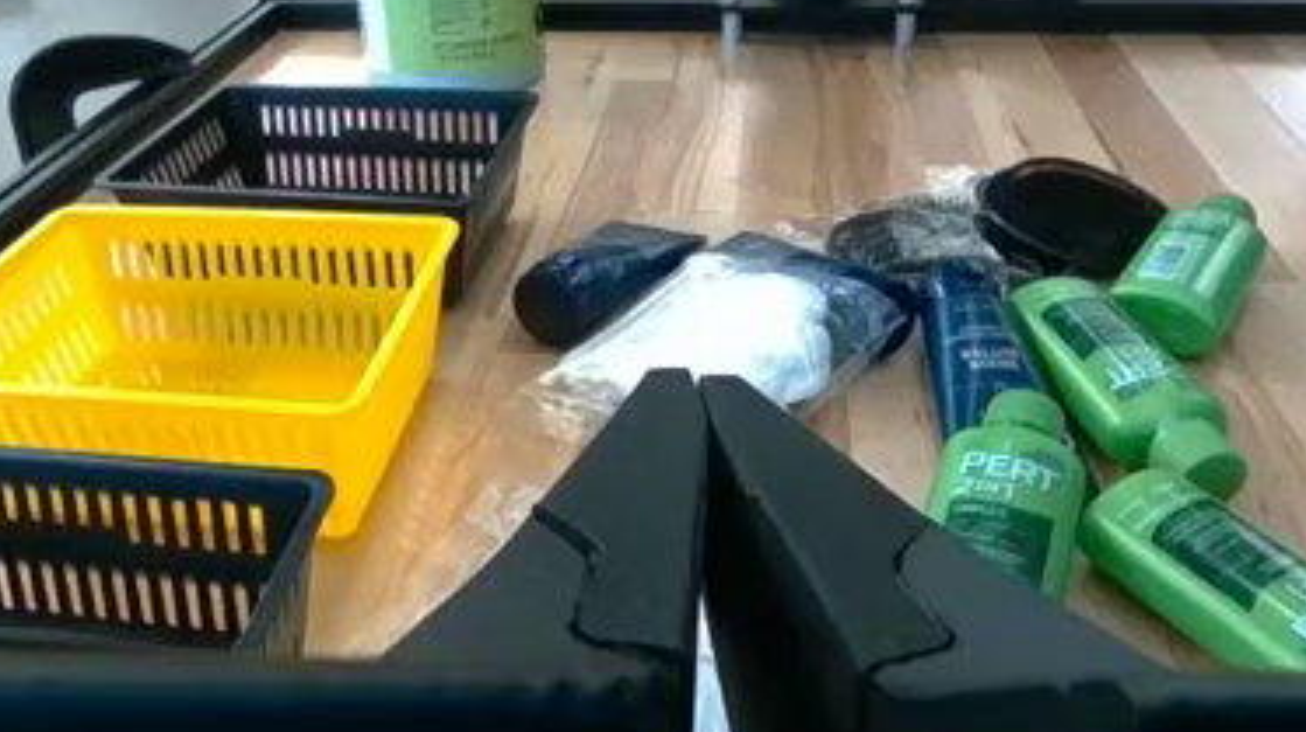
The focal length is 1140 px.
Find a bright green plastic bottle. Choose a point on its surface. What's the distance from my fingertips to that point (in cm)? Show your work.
Where the fingertips would meet: pixel (693, 446), depth ~ 11.0 cm
Bright green plastic bottle: pixel (1013, 478), depth ~ 30.2 cm
Forward = object depth - fingertip depth = 30.2 - 11.0 = 19.2 cm
Right of the fingertips ~ 10.3 cm
Down from the fingertips ~ 4.2 cm
Total distance = sqrt(forward**2 + right**2 + down**2) = sqrt(19.2**2 + 10.3**2 + 4.2**2) = 22.2 cm
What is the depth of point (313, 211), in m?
0.400
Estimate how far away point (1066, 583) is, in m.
0.290
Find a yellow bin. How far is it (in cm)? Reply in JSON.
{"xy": [173, 330], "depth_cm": 42.0}
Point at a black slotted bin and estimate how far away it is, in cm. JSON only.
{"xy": [274, 145], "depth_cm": 53.3}
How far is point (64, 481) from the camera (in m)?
0.290
